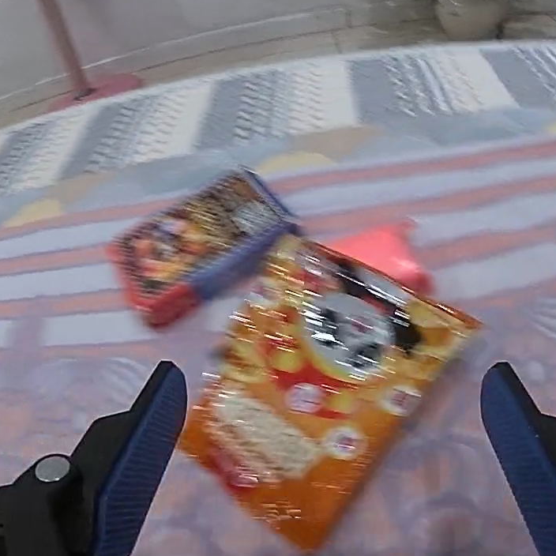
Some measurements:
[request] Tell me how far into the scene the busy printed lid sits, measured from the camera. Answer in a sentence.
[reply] It's 24 centimetres away.
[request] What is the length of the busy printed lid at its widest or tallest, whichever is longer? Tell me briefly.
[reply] 9 centimetres or so.
